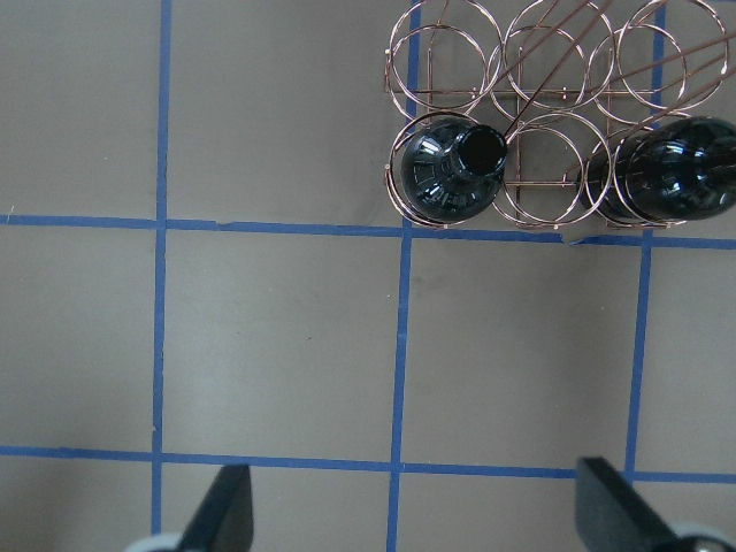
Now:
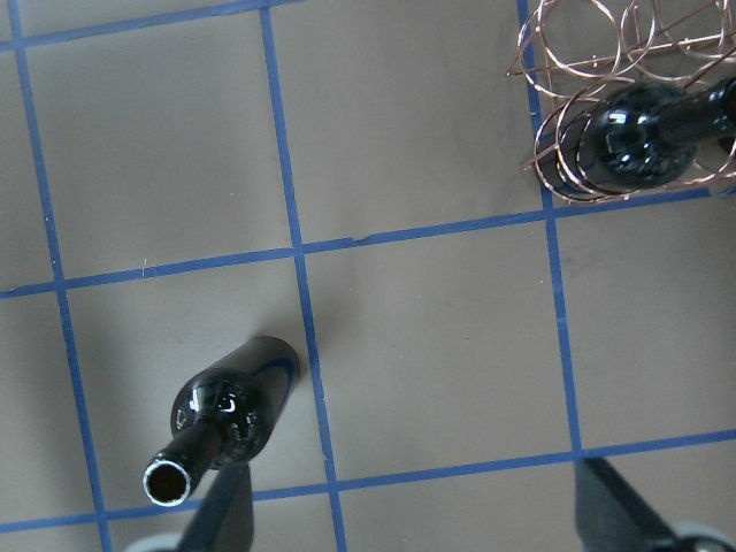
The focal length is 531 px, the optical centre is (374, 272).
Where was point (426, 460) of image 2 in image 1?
[251, 447]
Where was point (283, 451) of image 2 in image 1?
[115, 415]
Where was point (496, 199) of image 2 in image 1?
[358, 209]
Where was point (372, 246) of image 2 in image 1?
[233, 233]
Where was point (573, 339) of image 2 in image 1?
[409, 356]
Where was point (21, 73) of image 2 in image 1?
out of view
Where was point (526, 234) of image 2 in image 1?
[382, 247]
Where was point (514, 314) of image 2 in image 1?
[358, 322]
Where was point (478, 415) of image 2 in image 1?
[308, 413]
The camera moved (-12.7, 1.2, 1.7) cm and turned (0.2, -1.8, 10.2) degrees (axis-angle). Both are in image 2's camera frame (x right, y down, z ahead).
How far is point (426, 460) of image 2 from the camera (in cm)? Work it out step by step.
In image 1: (251, 447)
Lens distortion: small
Corrected for the turn = (251, 447) rotated by (-0.2, 1.8, -10.2) degrees = (301, 465)
Shift in x = 301 − 426 = -125 px
Pixels from centre = 301 − 374 = -73 px
Depth = (focal length × move right − pixels from centre × move ahead) / shift = (531 × (-12.7) − (-73) × 1.7) / (-125) = (-6743.7 − (-124.1)) / (-125) = -6619.6 / (-125) = 53.0 cm
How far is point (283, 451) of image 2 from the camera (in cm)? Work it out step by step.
In image 1: (115, 415)
Lens distortion: small
Corrected for the turn = (115, 415) rotated by (-0.2, 1.8, -10.2) degrees = (164, 457)
Shift in x = 164 − 283 = -119 px
Pixels from centre = 164 − 374 = -210 px
Depth = (focal length × move right − pixels from centre × move ahead) / shift = (531 × (-12.7) − (-210) × 1.7) / (-119) = (-6743.7 − (-357)) / (-119) = -6386.7 / (-119) = 53.7 cm
